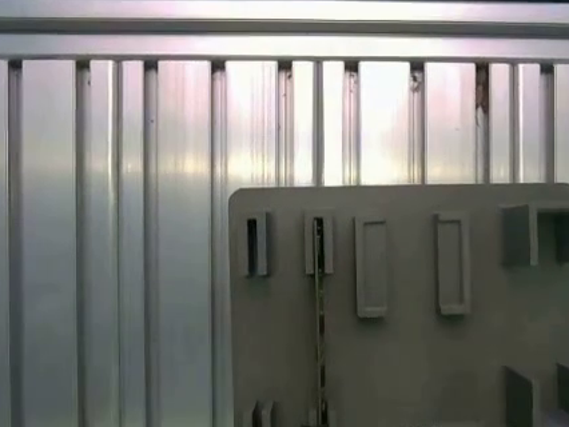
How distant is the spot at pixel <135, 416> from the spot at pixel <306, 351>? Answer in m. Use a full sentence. distance from the spot at pixel <306, 351> to the spot at pixel <135, 416> is roughly 0.109 m
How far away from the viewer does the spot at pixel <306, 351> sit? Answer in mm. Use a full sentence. The spot at pixel <306, 351> sits 304 mm from the camera.
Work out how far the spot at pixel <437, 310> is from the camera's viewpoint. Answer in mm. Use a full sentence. The range from the camera to the spot at pixel <437, 310> is 299 mm.
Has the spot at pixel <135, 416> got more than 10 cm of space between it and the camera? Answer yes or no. Yes
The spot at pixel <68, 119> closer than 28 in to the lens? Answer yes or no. Yes
